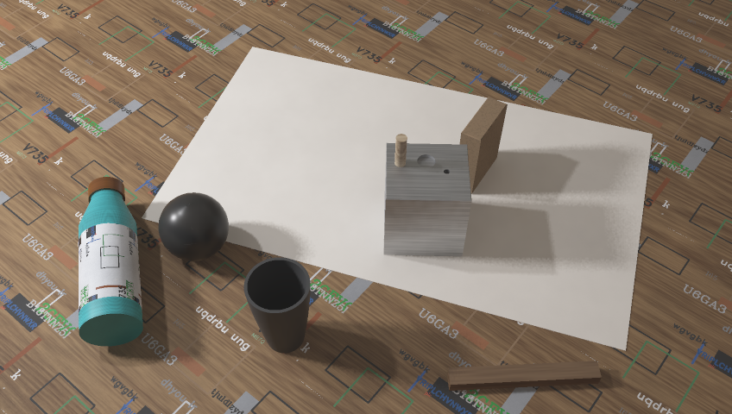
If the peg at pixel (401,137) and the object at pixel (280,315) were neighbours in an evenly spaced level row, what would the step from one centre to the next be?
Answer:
Around 146 millimetres
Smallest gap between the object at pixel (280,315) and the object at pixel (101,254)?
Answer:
Around 87 millimetres
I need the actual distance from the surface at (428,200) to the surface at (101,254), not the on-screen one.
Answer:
Around 257 millimetres
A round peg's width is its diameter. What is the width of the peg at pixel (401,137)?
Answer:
Around 9 millimetres
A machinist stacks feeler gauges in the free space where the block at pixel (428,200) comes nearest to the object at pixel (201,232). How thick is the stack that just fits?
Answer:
Around 129 millimetres
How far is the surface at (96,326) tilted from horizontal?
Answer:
Around 90°
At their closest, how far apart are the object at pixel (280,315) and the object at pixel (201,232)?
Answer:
Around 68 millimetres
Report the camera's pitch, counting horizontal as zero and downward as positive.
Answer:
Around 51°
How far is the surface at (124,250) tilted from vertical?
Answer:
Around 45°
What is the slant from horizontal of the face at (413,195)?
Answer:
Around 2°
